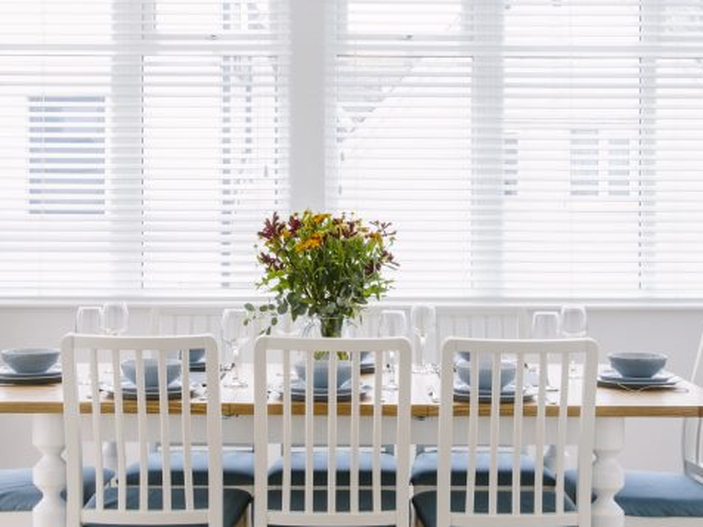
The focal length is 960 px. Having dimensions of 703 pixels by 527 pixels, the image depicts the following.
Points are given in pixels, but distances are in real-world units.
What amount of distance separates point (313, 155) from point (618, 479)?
2333 millimetres

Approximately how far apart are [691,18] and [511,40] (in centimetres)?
83

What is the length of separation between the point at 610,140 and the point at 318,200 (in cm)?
138

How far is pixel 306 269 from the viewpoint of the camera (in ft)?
9.60

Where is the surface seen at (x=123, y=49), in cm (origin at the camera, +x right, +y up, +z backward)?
(-105, 99, -445)

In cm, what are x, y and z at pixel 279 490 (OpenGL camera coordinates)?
(-21, -65, -274)

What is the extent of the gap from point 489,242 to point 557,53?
92cm

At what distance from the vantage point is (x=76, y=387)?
2.40 m

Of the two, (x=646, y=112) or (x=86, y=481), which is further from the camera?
(x=646, y=112)

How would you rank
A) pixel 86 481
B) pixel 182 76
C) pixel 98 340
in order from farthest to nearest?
pixel 182 76, pixel 86 481, pixel 98 340

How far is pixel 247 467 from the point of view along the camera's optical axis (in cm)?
292

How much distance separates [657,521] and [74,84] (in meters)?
3.16

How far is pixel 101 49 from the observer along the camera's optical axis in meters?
4.45

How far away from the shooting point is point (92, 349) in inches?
91.8

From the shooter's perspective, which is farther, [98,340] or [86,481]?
[86,481]

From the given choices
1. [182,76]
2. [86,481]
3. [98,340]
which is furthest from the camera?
[182,76]

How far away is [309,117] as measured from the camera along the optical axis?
4.48m

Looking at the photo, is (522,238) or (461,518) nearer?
(461,518)

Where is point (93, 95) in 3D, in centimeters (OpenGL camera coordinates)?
(-120, 78, -447)

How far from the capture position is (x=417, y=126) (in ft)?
14.8

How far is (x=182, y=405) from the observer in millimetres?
2415

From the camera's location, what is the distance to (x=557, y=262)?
4538mm

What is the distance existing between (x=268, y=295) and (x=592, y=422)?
7.09 feet
